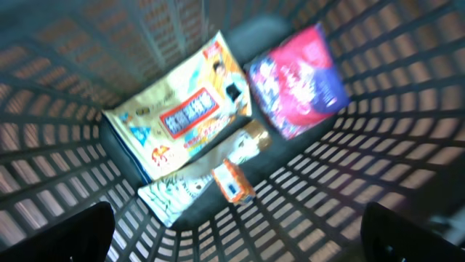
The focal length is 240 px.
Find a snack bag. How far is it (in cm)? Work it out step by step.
Location: (167, 122)
Edges: (128, 149), (241, 71)
Span in the image = √((241 - 128)² + (149 - 71)²) = 137 px
Real span ≈ 20.2 cm
Distance = focal length · real span / span in the image = 240 · 20.2 / 137 = 35.4 cm
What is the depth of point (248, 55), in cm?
39.1
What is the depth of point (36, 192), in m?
0.207
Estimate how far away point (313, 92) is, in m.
0.345
